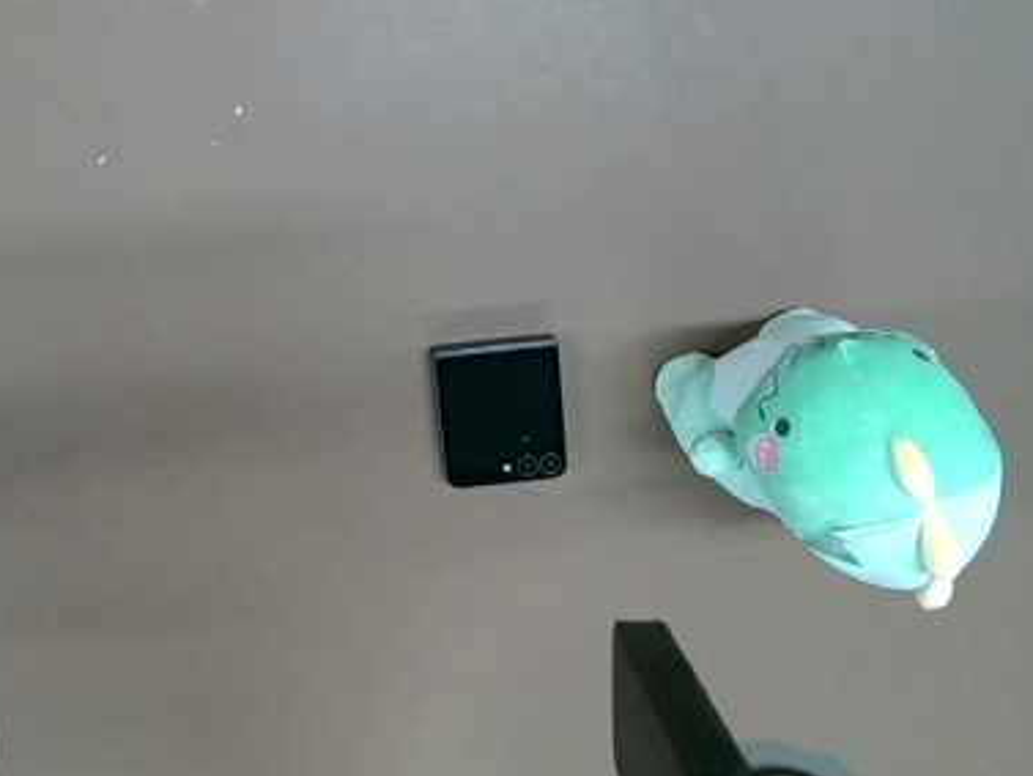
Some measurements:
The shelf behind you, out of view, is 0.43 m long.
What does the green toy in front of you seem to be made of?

It seems to be made of soft, plush fabric.

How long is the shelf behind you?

The shelf behind me is 0.43 m long.

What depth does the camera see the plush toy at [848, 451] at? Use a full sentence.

In this image, the depth of the plush toy at [848, 451] is roughly 0.440 meters.

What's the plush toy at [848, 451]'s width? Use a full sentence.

The true width of the plush toy at [848, 451] is 0.100 meters.

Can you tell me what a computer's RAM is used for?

RAM temporarily holds the data and programs a computer is currently using.

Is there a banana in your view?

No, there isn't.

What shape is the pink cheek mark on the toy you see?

The cheek mark is round.

